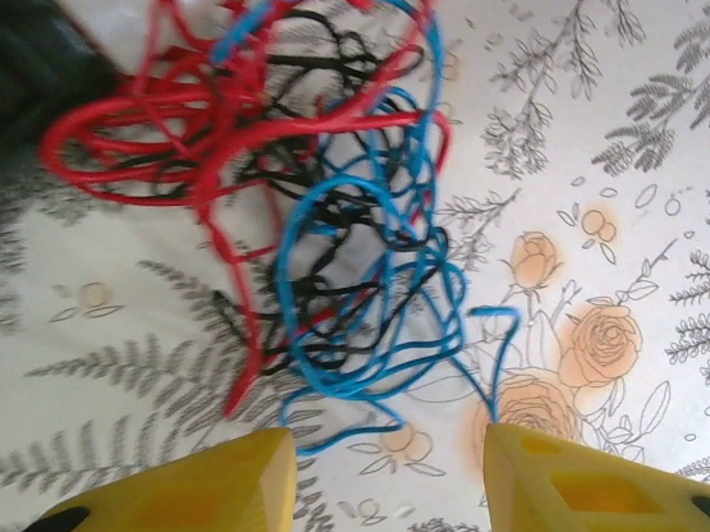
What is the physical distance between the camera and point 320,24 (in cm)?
15.6

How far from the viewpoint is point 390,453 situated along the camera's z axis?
6.18 inches

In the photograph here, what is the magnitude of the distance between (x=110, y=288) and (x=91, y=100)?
0.05 meters

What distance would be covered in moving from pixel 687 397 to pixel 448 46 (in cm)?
14.8

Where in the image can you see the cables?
[311, 216]

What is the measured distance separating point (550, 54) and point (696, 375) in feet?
0.41

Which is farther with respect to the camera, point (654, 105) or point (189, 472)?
point (654, 105)

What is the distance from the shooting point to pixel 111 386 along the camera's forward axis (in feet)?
0.48

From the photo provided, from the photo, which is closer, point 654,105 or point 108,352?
point 108,352

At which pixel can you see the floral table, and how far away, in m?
(631, 216), 0.169 m

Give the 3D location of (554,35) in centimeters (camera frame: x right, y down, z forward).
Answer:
(6.8, -7.9, 16.6)

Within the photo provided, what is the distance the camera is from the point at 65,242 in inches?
5.74

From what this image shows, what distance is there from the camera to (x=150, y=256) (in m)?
0.15

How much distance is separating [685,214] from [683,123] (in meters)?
0.03

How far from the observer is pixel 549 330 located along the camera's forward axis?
0.17m

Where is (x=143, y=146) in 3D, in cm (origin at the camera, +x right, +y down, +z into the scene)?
(-5.8, -3.3, 13.9)

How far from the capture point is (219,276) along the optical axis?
0.496 ft

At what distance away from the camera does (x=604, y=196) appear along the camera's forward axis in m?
0.17

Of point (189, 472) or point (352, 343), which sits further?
point (352, 343)
